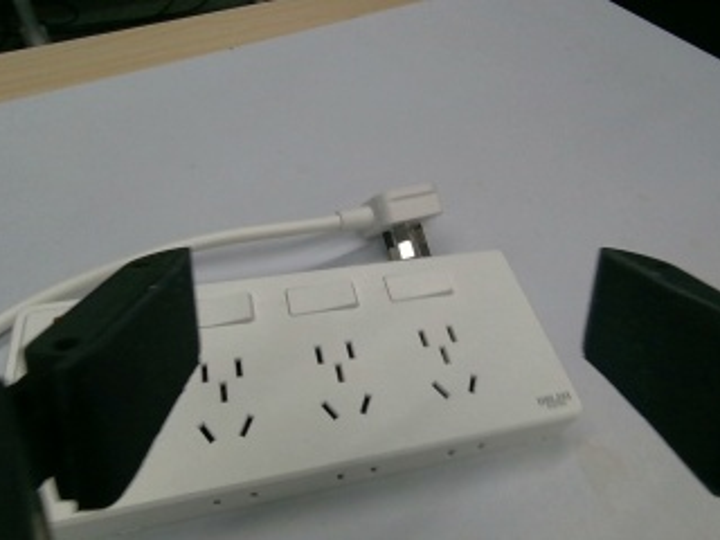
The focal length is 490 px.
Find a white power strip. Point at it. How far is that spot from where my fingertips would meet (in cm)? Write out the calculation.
Where the fingertips would meet: pixel (403, 279), depth ≈ 11.2 cm
White power strip: pixel (381, 370), depth ≈ 19.0 cm
Forward = object depth − fingertip depth = 19.0 − 11.2 = 7.8 cm
Right of the fingertips ≈ -0.2 cm
Down from the fingertips ≈ 3.7 cm
Distance = √(forward² + right² + down²) = √(7.8² + (-0.2)² + 3.7²) = 8.6 cm
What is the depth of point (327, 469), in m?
0.168
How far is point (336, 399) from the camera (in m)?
0.182
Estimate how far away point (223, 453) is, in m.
0.167
